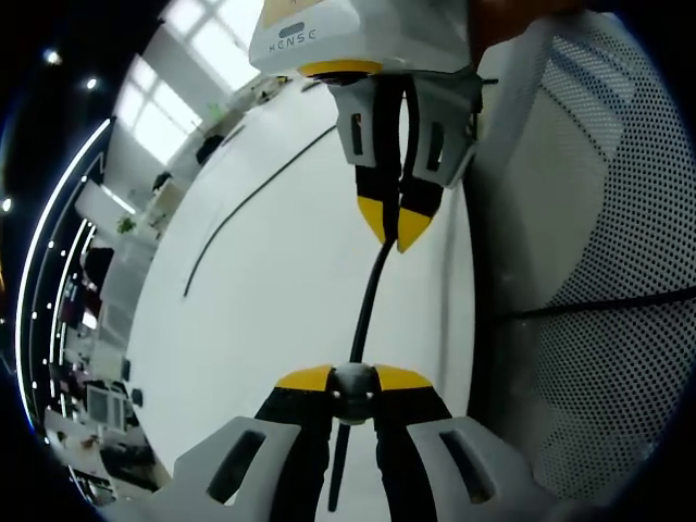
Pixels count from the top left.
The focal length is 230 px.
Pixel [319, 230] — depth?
31.0cm

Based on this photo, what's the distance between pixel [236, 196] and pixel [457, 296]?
54.1cm

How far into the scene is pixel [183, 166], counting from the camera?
119.7cm

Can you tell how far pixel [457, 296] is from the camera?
19.1cm

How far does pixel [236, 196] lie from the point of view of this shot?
51.4cm

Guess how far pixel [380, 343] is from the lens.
20.5cm

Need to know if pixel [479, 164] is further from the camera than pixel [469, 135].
yep

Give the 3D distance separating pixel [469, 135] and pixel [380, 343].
18.2cm

